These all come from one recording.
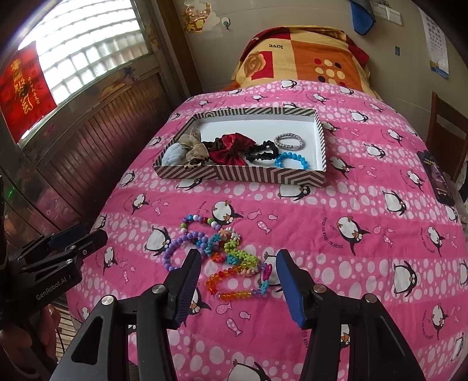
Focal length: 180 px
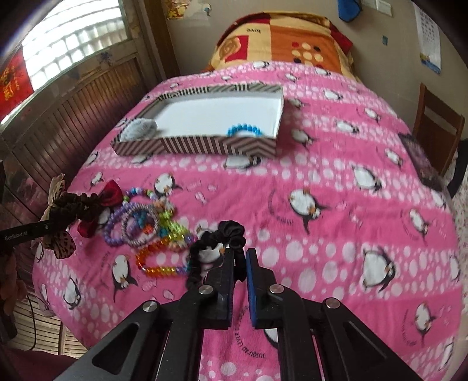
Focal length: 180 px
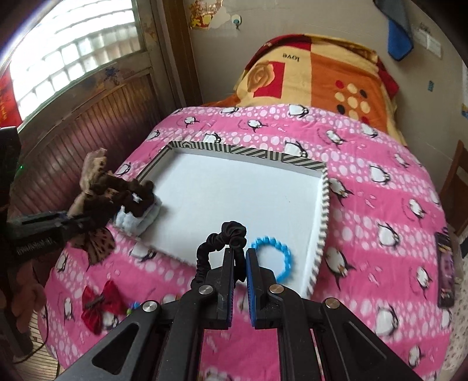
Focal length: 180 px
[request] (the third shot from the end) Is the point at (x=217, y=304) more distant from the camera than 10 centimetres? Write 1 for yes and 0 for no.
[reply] 1
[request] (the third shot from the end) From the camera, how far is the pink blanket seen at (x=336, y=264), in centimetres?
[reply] 19.4 centimetres.
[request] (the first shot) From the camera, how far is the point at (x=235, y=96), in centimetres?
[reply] 52.2 centimetres.
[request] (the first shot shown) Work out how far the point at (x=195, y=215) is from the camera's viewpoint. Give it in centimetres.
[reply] 27.7 centimetres.
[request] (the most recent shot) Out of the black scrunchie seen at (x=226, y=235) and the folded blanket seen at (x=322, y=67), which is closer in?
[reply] The black scrunchie.
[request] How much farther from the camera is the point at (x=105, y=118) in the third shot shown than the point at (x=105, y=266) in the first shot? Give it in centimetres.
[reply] 14.6 centimetres.
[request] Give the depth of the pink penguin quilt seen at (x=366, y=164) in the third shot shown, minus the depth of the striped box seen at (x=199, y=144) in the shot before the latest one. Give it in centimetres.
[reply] 4.4 centimetres.
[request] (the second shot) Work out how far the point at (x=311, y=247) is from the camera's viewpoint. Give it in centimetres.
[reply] 17.0 centimetres.
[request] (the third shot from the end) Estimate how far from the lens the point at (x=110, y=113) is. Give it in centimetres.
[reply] 42.9 centimetres.
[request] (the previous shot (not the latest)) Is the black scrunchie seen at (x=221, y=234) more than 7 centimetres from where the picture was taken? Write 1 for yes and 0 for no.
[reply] 1
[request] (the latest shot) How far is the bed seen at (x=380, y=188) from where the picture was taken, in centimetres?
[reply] 26.6 centimetres.
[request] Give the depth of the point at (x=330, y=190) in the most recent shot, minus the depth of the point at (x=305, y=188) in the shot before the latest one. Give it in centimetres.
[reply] 7.3 centimetres.
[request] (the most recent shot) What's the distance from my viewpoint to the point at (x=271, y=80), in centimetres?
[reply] 42.2 centimetres.
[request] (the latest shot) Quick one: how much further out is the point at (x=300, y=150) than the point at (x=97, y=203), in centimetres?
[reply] 20.1 centimetres.
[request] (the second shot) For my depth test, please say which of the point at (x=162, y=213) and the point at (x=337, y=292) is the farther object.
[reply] The point at (x=162, y=213).
